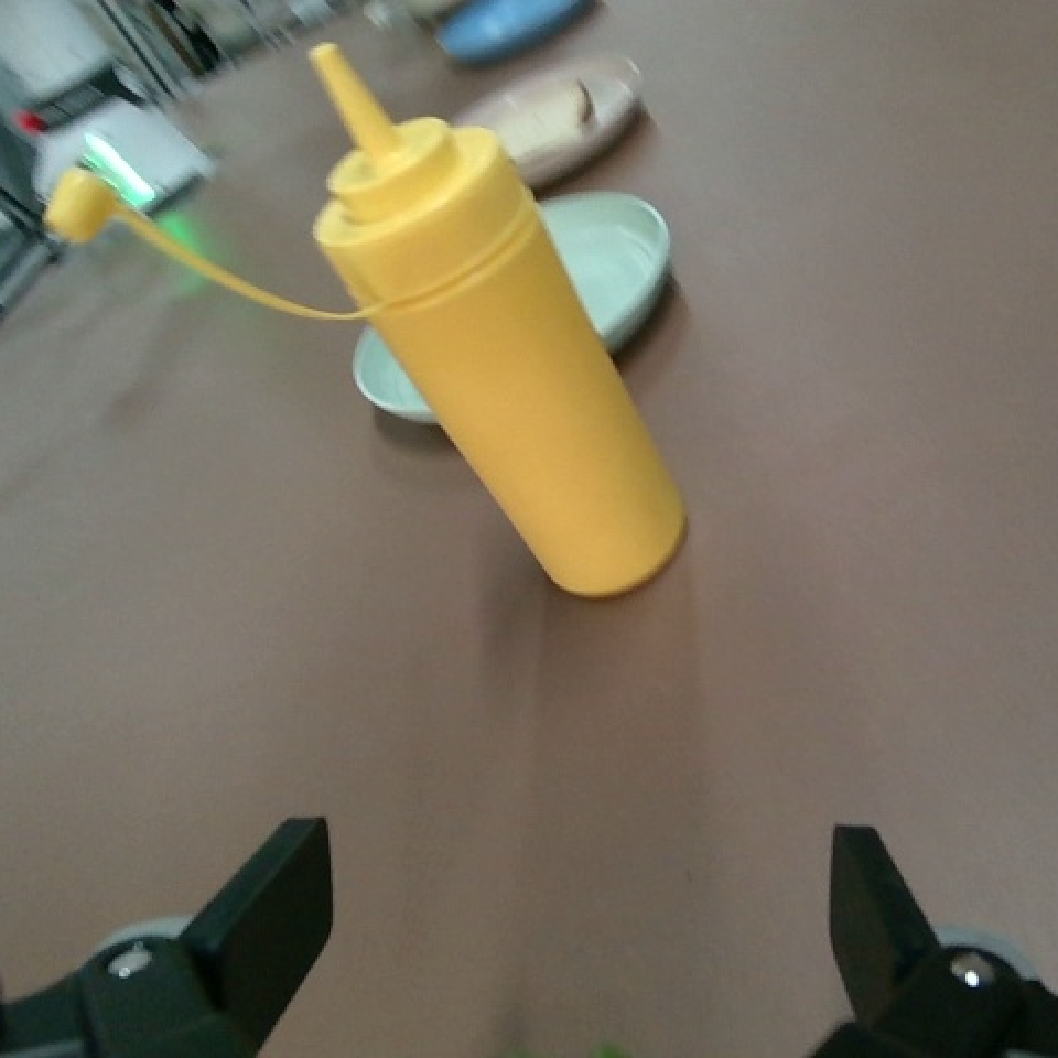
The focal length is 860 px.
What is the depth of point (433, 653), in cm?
35.5
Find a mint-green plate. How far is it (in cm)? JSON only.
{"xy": [607, 232], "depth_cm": 52.3}
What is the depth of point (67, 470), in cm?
62.7
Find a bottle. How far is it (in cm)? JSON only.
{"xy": [430, 232], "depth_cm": 22.4}
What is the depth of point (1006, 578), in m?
0.280
